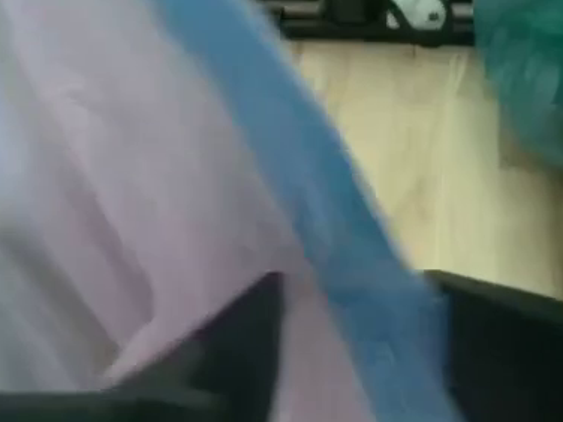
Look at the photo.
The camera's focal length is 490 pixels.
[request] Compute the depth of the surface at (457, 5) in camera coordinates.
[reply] 0.425 m
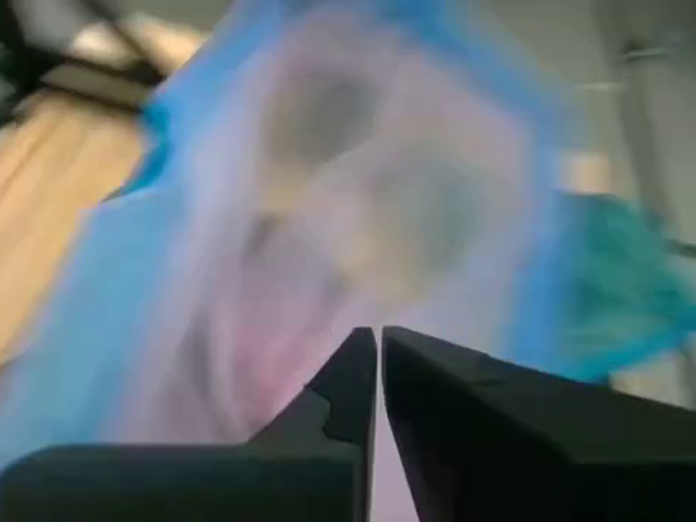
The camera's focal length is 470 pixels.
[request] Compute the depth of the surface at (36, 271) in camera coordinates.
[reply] 0.453 m
